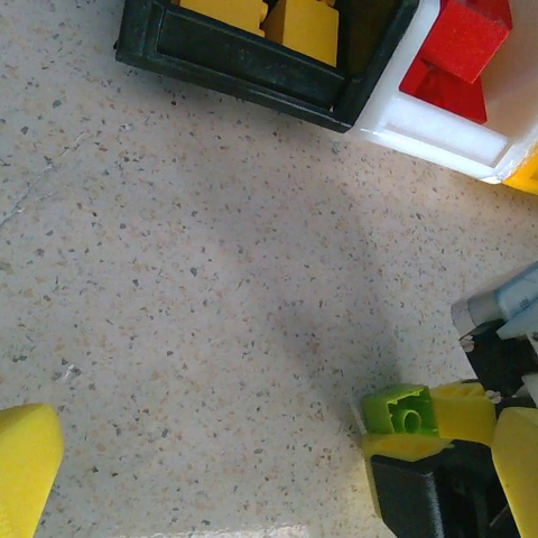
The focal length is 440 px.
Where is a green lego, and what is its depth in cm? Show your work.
Pixel: (398, 409)
Edge pixels: (363, 410), (432, 410)
Apparent size = 432 - 363 = 69 px
Actual size ~ 3.5 cm
Distance = focal length * actual size / apparent size = 440 * 3.5 / 69 = 22.3 cm
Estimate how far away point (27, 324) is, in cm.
17.6
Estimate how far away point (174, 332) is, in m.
0.203
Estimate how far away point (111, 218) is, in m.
0.198
